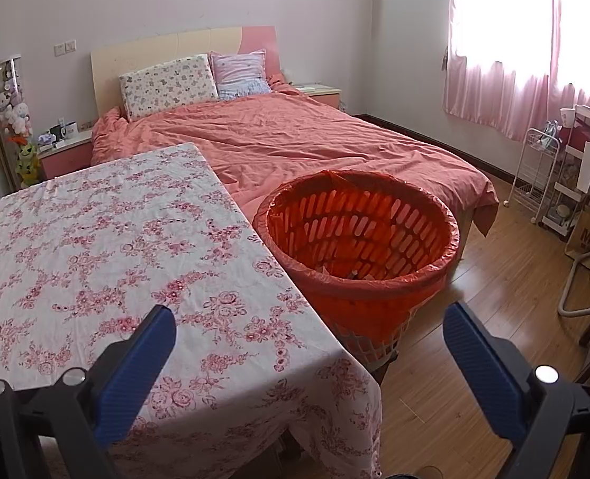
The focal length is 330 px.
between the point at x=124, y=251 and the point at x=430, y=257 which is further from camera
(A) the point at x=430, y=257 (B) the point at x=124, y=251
A
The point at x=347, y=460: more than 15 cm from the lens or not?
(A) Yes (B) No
A
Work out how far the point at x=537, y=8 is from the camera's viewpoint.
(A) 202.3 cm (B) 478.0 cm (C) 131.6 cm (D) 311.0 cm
C
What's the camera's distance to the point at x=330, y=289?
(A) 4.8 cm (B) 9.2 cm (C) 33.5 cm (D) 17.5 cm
C
